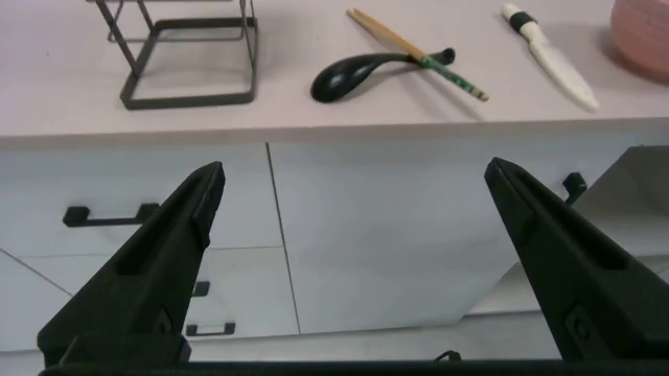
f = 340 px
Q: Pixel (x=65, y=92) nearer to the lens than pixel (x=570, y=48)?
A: yes
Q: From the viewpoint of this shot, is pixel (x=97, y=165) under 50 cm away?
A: yes
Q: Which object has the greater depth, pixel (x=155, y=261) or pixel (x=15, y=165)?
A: pixel (x=15, y=165)
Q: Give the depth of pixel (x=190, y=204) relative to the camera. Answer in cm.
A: I'd say 10.2 cm.
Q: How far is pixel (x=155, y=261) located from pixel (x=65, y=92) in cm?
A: My estimate is 31.6 cm.
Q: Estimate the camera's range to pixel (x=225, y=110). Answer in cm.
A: Around 29.7 cm.
